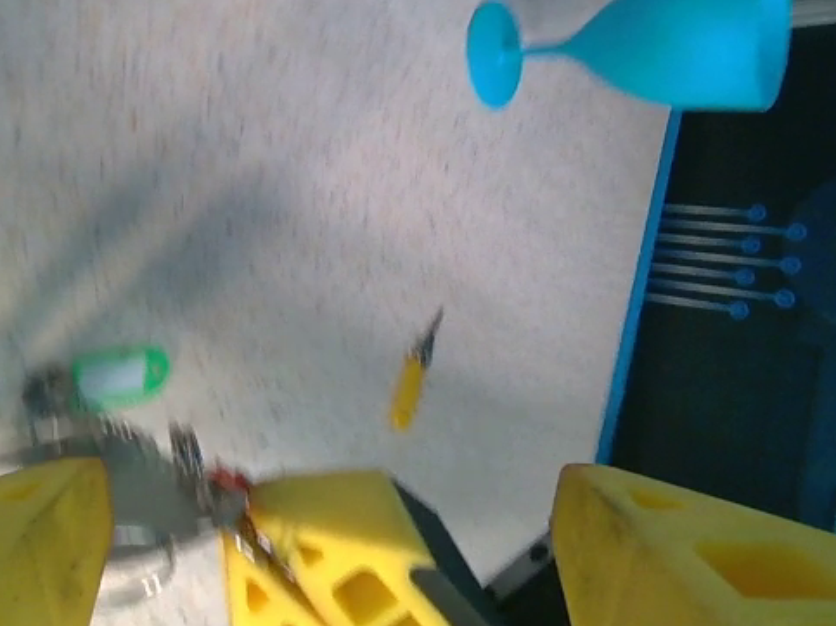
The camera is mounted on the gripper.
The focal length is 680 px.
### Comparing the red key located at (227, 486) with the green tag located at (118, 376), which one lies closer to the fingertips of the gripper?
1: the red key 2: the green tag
1

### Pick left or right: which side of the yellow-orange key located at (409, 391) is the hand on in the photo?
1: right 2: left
2

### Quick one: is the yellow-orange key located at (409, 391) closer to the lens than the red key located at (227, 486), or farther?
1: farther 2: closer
1

